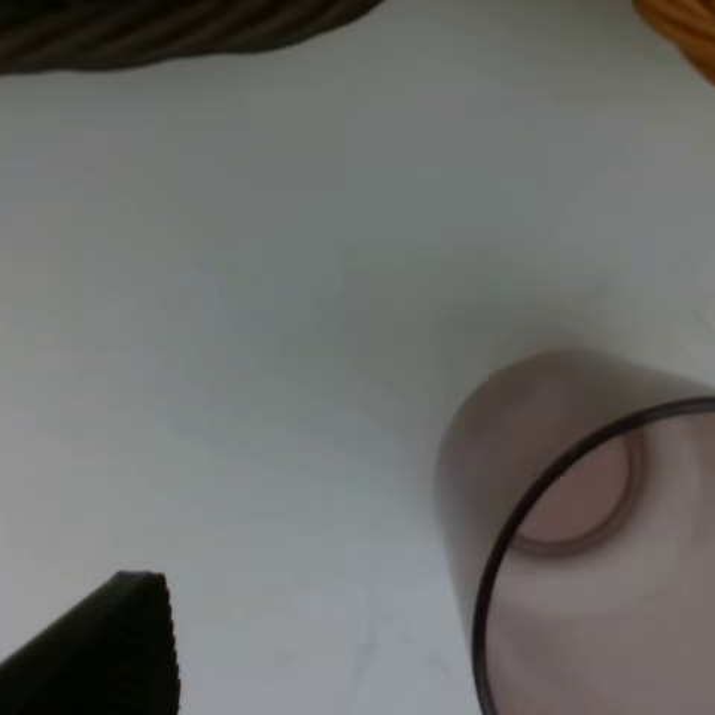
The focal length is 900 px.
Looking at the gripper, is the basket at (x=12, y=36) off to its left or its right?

left

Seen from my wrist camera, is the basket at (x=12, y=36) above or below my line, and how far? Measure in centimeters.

up by 6.4 cm

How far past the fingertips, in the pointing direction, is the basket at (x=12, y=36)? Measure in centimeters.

9.8 cm

